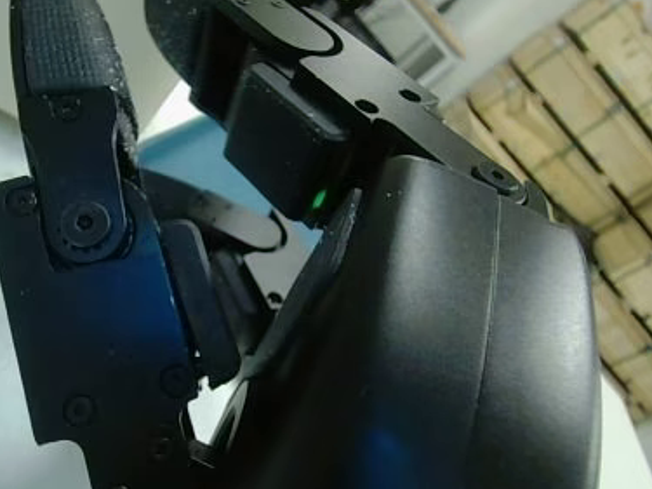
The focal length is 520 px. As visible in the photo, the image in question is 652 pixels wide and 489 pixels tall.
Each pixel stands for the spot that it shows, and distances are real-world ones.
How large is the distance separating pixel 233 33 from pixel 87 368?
7.2 centimetres

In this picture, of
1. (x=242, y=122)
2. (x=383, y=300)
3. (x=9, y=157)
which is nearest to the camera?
(x=383, y=300)

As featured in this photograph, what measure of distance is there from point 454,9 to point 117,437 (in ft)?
13.21

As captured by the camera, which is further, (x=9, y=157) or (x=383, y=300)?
(x=9, y=157)

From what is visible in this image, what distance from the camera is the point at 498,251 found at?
0.07 meters

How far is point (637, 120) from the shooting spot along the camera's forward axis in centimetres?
315.2

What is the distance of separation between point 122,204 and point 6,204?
0.054ft

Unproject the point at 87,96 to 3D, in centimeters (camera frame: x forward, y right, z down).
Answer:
(7.1, -3.4, -2.1)

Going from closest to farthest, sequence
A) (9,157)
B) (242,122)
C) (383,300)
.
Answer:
(383,300), (242,122), (9,157)

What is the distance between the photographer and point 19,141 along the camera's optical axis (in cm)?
16.0

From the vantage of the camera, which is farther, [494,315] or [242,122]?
[242,122]

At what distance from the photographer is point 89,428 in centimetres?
6.6

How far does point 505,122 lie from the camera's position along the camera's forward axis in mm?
3296

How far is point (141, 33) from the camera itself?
6.21 inches

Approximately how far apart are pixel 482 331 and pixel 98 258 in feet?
0.16

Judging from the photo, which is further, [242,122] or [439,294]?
[242,122]

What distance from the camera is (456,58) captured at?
11.719ft

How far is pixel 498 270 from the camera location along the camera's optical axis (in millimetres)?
72

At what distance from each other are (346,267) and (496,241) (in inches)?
0.87

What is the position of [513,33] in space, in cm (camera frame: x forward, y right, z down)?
(353.0, 111.1, -127.0)

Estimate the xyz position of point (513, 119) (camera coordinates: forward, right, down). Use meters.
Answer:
(3.279, 1.041, -0.704)

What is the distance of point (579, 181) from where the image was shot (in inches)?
127.47
